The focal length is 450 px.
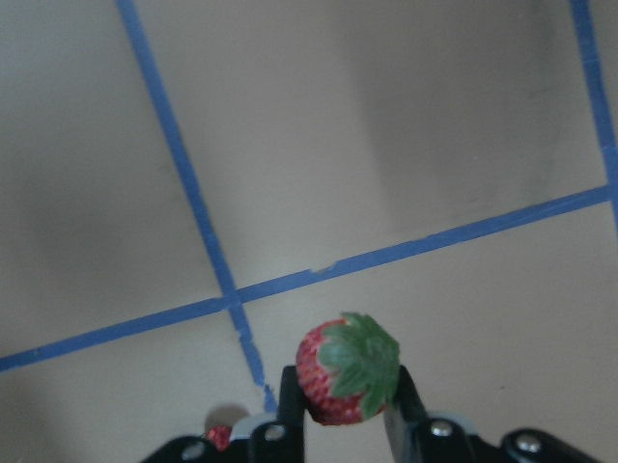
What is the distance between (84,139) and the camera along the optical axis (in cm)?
26.6

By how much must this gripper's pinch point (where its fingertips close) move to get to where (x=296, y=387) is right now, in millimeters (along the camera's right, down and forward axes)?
(-16, -9, -19)

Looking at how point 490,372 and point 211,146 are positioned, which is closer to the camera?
point 211,146

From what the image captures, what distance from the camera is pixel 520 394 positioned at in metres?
0.291

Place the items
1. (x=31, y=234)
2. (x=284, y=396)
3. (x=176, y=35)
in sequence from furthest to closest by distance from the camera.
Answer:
(x=31, y=234) → (x=176, y=35) → (x=284, y=396)

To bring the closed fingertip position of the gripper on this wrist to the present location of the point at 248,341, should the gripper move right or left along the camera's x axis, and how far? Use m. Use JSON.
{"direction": "left", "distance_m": 0.052}

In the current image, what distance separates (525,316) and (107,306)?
265mm

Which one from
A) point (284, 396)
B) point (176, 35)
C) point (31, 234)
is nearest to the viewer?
point (284, 396)

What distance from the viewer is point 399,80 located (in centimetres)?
25.4

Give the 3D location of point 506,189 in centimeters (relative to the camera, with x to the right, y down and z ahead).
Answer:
(11.6, -2.6, 26.5)

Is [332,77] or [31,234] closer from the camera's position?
[332,77]

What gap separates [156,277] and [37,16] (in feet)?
0.540

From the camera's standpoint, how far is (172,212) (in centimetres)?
27.3

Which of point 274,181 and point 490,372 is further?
point 490,372

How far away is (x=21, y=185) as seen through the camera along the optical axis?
0.273 m

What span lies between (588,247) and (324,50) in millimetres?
196

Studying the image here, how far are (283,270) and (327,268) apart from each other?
28 mm

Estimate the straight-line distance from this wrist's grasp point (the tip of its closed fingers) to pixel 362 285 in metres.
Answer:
0.123

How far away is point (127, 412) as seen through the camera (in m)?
0.302

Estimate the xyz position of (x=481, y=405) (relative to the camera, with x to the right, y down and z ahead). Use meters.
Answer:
(0.112, 0.113, 0.294)

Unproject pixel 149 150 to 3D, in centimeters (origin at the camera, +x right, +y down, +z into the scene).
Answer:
(-9.6, -4.9, 26.6)

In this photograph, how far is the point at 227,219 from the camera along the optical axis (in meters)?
0.273

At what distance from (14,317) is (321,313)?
199 millimetres

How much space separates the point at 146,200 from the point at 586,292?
0.276 metres

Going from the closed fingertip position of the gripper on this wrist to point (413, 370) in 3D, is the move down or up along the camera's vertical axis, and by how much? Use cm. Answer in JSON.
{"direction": "down", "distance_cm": 3.1}

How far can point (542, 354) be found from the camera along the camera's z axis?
285 millimetres

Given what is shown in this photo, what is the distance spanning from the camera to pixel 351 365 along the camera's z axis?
0.126 metres
